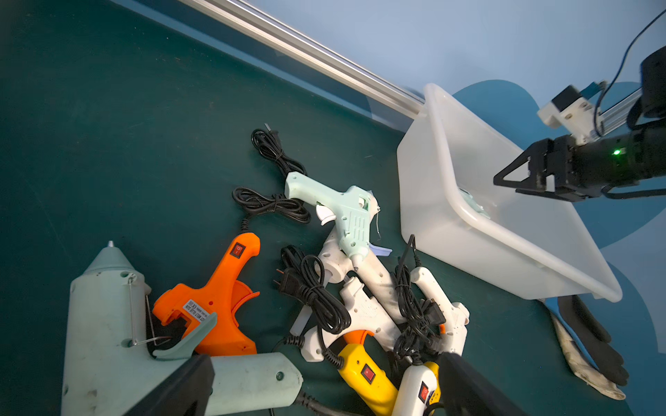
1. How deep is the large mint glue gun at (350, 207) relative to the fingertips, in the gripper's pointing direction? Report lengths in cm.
approximately 18.5 centimetres
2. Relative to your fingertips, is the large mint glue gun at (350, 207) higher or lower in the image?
higher
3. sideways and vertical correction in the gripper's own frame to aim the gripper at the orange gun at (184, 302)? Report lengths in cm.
left: 11.8 centimetres, down: 5.4 centimetres
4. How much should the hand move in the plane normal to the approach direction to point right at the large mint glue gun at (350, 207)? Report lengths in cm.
right: 2.4 centimetres, down: 2.3 centimetres
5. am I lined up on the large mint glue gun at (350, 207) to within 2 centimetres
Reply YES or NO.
NO
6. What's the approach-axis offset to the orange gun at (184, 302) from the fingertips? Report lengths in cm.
approximately 7.8 centimetres
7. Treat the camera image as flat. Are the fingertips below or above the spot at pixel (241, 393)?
above
